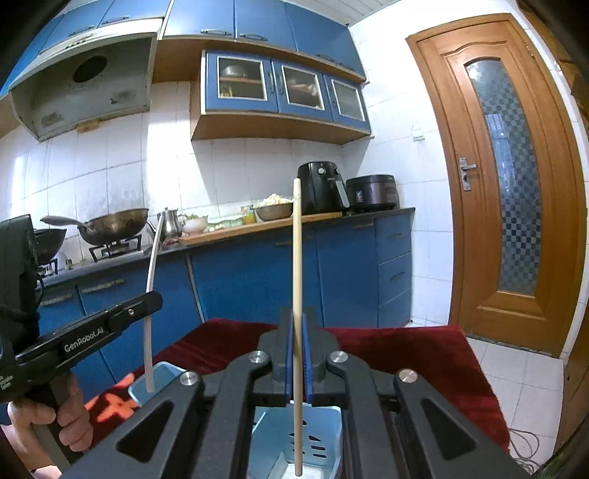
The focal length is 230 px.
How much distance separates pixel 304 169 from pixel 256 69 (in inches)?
23.89

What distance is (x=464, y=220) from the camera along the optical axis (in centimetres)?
96.5

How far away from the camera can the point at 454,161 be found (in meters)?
0.922

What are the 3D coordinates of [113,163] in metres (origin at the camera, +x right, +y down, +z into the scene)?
(-0.903, -0.461, 0.780)

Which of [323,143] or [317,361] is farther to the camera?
[323,143]

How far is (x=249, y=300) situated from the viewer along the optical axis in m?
0.724

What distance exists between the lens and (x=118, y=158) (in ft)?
2.594

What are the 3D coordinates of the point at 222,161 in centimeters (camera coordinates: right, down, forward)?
(-39.7, -51.1, 110.5)

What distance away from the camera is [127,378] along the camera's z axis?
28.3 cm

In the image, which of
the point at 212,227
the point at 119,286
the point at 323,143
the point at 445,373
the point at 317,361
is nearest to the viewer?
the point at 317,361

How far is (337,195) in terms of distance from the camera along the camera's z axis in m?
1.076

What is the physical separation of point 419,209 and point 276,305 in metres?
1.024

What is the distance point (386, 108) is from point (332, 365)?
5.195 ft

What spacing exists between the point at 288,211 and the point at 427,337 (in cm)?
80.1

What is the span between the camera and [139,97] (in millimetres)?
695

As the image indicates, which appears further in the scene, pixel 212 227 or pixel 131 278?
pixel 212 227

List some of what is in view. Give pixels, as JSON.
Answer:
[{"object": "wooden chopstick", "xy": [296, 258]}]

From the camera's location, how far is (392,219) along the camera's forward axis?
1142mm
